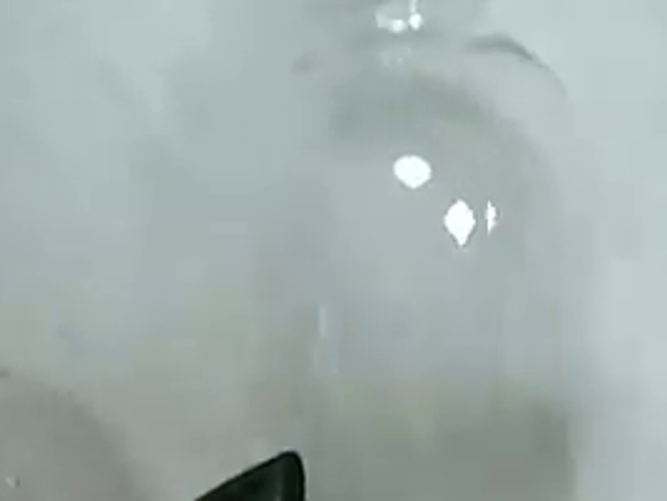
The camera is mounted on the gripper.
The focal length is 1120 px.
The surface at [511, 213] sits 152mm from the camera.
The distance between the lens and the surface at [297, 422] is 165mm.
From the viewpoint of this photo, the surface at [307, 332] is 161mm away.
Seen from the camera, the surface at [95, 118] lies at a depth of 159mm.
The surface at [489, 295] is at a depth of 155mm.
The distance between the lens and the surface at [272, 400] is 164mm.
From where the picture was taken, the surface at [394, 342] is about 159mm away.
